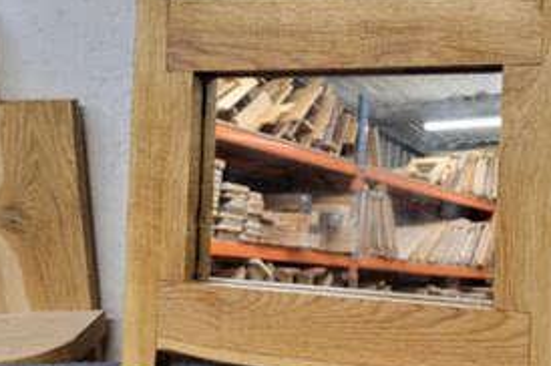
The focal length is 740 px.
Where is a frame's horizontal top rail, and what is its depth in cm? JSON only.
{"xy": [356, 31], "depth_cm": 83.5}
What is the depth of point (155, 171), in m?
0.907
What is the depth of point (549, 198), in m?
0.767
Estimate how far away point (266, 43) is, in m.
0.867
